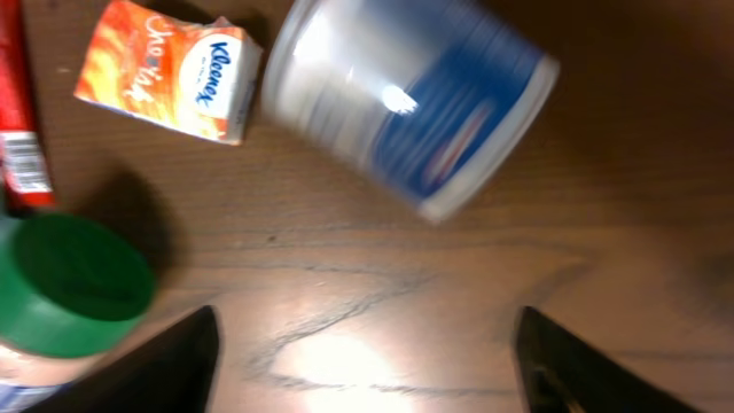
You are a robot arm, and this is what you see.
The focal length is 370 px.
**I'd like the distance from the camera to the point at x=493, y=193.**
0.192 metres

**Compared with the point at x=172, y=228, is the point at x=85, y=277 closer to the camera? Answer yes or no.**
Yes

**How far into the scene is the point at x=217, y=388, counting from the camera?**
0.205 metres

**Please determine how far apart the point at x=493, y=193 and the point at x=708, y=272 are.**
0.116 metres

